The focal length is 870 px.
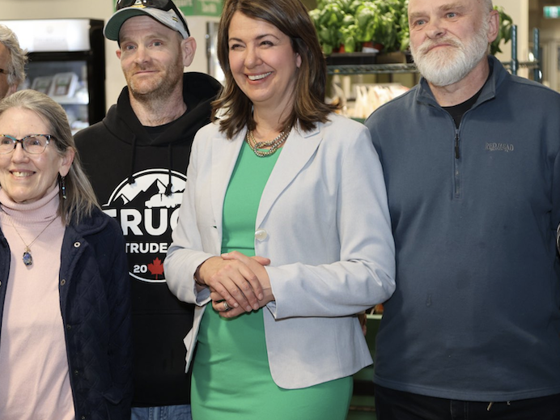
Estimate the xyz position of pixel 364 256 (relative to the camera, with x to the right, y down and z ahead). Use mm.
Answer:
(190, 106, 1969)

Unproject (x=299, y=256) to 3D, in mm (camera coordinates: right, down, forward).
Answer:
(43, 106, 1999)

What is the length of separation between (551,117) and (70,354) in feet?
4.36

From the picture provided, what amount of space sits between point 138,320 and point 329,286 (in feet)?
2.23

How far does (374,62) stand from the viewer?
162 inches

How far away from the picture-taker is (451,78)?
7.41 feet

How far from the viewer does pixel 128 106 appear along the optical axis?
247 centimetres

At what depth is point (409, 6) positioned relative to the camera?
243cm

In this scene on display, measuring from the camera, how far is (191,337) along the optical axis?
6.90 feet

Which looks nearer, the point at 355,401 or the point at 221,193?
the point at 221,193

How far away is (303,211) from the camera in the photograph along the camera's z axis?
1.99 m

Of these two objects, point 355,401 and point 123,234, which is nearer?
point 123,234

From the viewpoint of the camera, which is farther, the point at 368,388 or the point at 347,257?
the point at 368,388

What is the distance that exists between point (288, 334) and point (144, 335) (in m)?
0.53

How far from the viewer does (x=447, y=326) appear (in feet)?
7.18

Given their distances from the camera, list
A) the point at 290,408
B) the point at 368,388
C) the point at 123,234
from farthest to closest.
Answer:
the point at 368,388 > the point at 123,234 > the point at 290,408

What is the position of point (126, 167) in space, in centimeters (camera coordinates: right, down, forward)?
(-43, -12, 239)

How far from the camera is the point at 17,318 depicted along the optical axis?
6.57 feet

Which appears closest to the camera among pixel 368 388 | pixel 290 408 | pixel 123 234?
pixel 290 408

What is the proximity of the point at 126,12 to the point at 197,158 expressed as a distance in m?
0.52

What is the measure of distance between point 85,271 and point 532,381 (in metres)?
1.14

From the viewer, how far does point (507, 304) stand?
2182mm

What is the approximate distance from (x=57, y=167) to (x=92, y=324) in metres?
0.40
